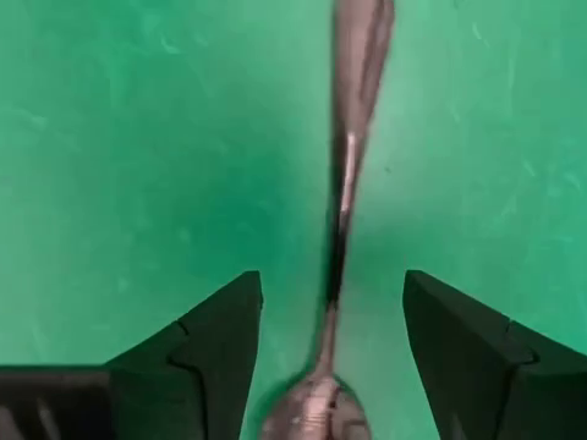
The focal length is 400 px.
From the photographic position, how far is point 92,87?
117 mm

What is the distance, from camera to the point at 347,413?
5.35 inches

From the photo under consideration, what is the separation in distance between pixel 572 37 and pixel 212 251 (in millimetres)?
130

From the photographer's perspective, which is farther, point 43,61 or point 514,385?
point 43,61

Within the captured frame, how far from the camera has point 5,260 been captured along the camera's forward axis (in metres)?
0.123

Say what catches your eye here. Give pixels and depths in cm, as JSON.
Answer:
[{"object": "plain metal spoon", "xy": [341, 194], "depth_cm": 12.6}]

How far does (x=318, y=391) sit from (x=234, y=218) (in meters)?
0.065

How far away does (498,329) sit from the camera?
72mm

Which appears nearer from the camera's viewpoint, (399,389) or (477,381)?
(477,381)

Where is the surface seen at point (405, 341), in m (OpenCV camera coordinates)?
(0.038, 0.041, 0.135)

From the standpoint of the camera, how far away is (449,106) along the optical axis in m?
0.124

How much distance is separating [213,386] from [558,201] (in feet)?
0.404

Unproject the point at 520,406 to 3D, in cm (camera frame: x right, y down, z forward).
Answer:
(3.4, 2.8, 6.0)

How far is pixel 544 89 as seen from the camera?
4.90 inches

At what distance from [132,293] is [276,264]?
0.155ft

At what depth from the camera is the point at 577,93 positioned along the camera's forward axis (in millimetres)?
125

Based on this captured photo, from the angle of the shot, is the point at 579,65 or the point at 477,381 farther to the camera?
the point at 579,65

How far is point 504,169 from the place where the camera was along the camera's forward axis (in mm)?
128
